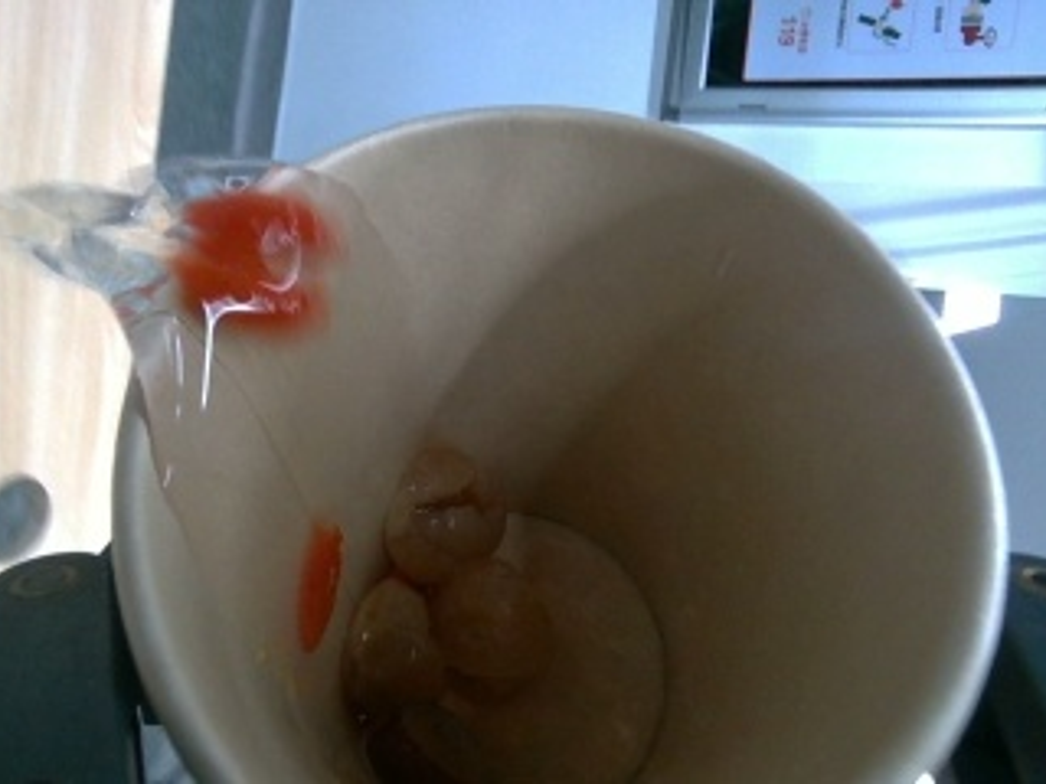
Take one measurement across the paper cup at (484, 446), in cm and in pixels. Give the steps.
Physical size ≈ 8.0 cm
Edge pixels: (123, 444), (989, 449)
Size in the image = sqrt((989 - 123)^2 + (449 - 444)^2) = 866 px
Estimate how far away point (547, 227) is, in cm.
9.6
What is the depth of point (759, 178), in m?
0.082
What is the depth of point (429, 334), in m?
0.110
